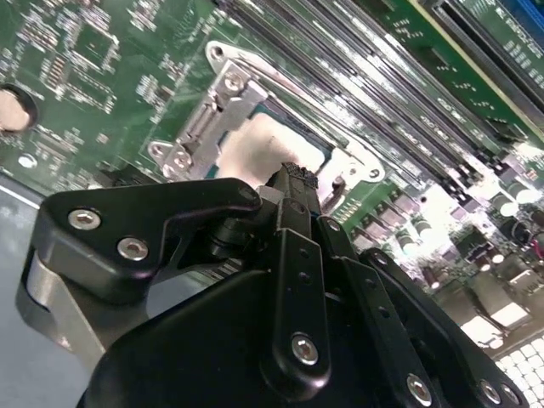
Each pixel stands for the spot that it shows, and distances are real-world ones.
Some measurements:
distance from pixel column 29, row 47 to pixel column 19, row 147: 0.05 meters
farther of pixel column 541, row 244 and pixel column 29, row 47: pixel column 541, row 244
pixel column 32, row 99 z distance from camera: 0.16 meters
distance camera to pixel column 138, row 150: 0.17 meters
pixel column 484, row 168 camera distance: 0.16 meters
point-to-point distance pixel column 484, row 168–pixel column 331, row 155: 0.07 meters
estimated depth of pixel column 331, row 155: 0.16 meters
